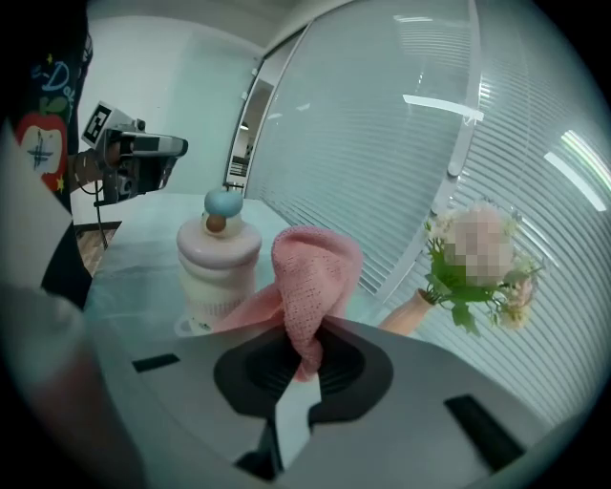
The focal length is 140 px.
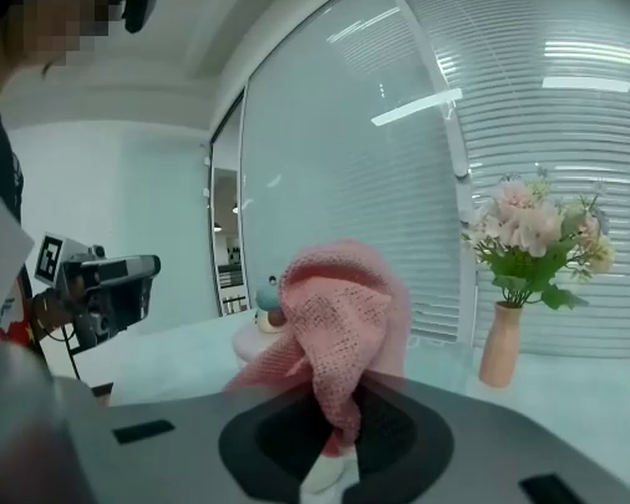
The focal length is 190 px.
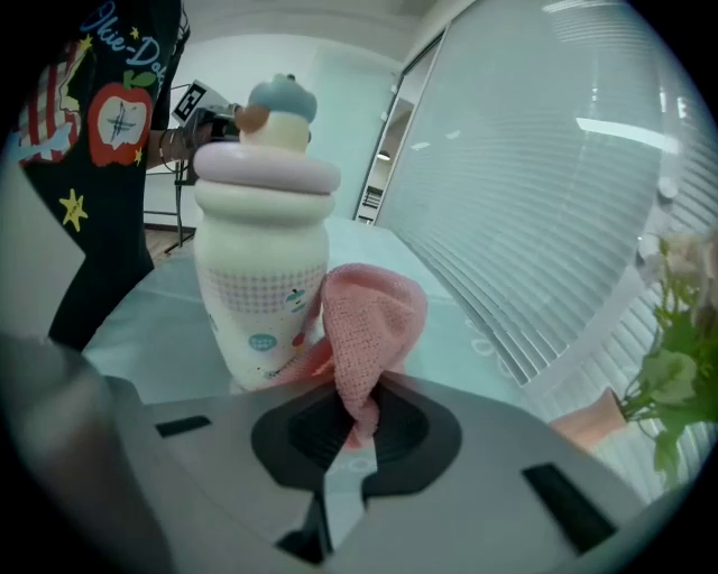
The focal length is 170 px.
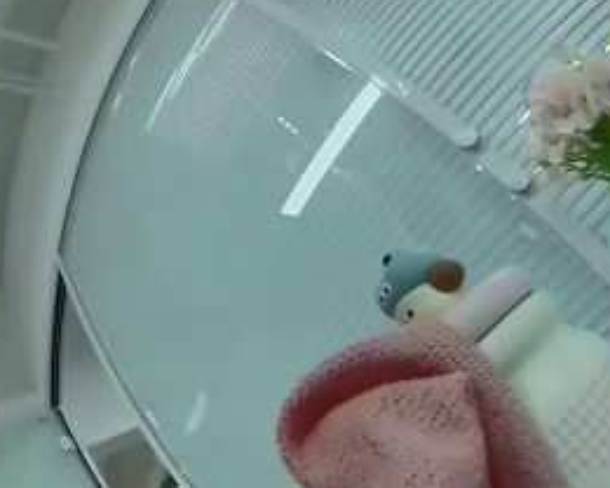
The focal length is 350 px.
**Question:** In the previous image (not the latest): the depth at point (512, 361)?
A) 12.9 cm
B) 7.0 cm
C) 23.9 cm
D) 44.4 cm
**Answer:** C

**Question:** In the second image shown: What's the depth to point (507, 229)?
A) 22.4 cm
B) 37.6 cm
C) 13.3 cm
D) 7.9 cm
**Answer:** C

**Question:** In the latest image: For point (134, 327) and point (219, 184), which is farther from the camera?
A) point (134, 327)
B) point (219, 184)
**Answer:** A

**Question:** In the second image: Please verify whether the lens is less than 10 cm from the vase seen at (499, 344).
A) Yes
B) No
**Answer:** B

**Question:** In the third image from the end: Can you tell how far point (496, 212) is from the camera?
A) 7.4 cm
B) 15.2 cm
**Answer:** B

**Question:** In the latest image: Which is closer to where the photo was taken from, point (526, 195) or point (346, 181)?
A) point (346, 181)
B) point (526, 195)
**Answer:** B

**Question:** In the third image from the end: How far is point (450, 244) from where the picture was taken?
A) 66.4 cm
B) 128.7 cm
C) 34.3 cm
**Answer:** C

